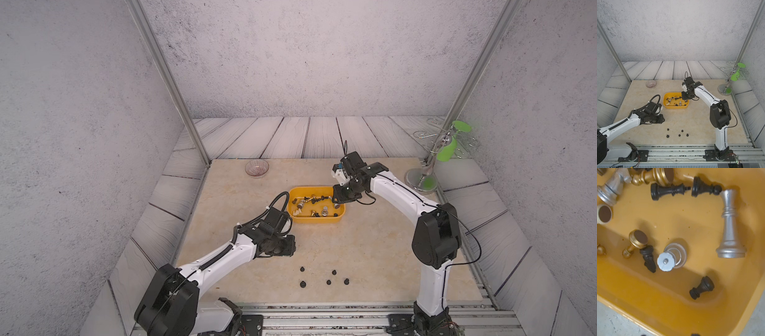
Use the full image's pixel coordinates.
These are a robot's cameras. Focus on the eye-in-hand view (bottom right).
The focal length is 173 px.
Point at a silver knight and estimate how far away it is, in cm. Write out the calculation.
Pixel: (613, 183)
Edge pixels: (601, 199), (628, 171)
Apparent size = sqrt((628 - 601)^2 + (199 - 171)^2) = 39 px
True size ≈ 4.6 cm
Depth = focal length * true size / apparent size = 173 * 4.6 / 39 = 20.4 cm
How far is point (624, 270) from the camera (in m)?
0.233
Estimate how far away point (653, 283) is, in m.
0.224
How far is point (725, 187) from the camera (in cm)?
19.4
